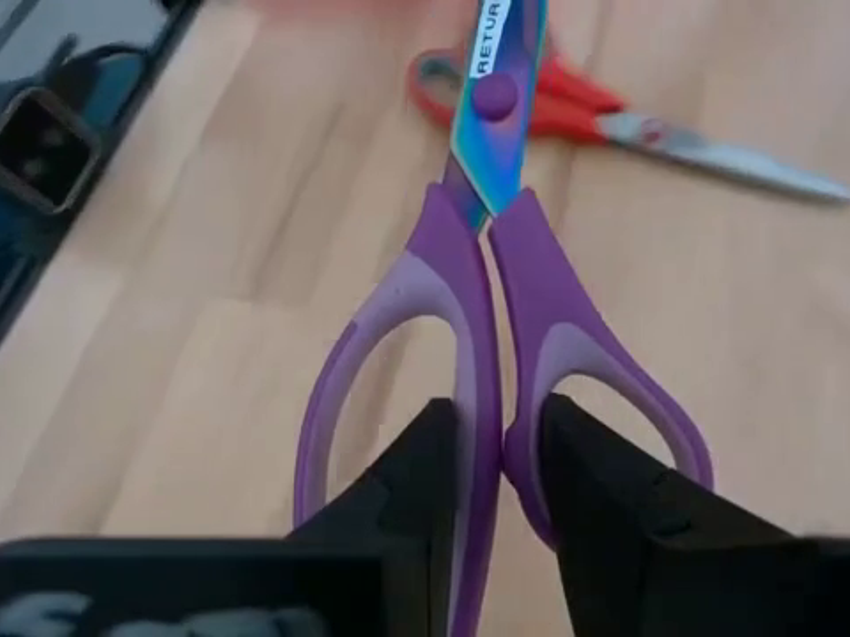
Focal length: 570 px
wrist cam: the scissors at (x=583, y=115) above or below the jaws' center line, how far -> 52 mm up
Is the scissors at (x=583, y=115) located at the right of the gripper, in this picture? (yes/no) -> yes
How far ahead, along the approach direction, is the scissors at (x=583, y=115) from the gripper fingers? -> around 164 mm
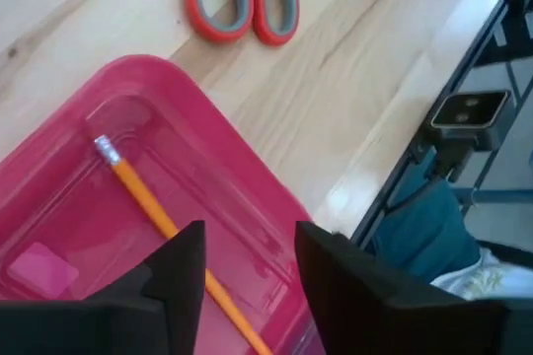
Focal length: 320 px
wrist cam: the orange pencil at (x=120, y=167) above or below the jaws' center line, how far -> 8 mm up
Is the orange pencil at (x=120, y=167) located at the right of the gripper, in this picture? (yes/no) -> no
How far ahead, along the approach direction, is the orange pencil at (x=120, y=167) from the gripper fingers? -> around 52 mm
